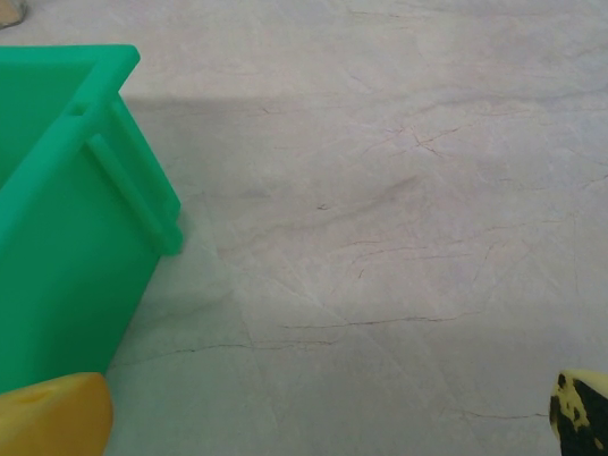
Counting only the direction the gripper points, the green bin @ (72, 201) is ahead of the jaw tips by 5.2 centimeters.
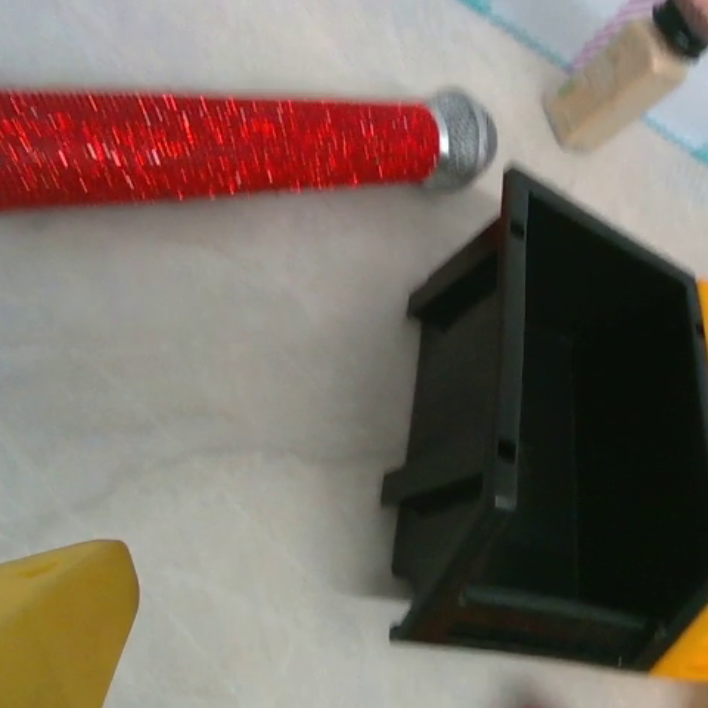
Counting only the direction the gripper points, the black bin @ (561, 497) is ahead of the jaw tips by 16.0 centimeters.
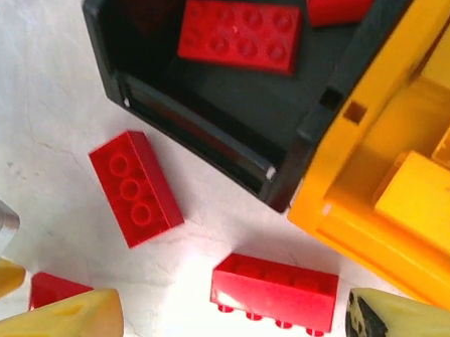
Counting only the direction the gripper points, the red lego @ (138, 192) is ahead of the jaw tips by 13.4 centimeters.
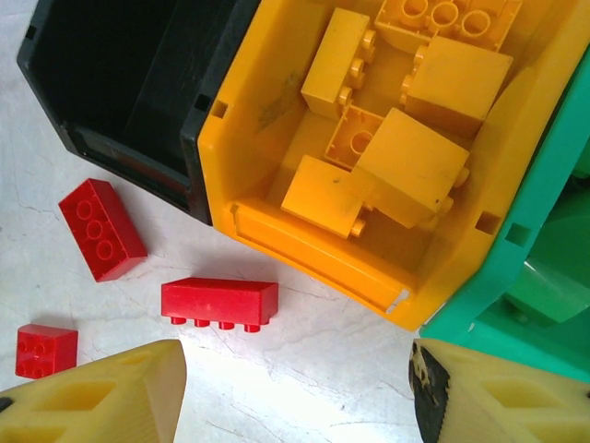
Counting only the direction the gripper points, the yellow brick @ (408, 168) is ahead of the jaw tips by 7.8 centimeters.
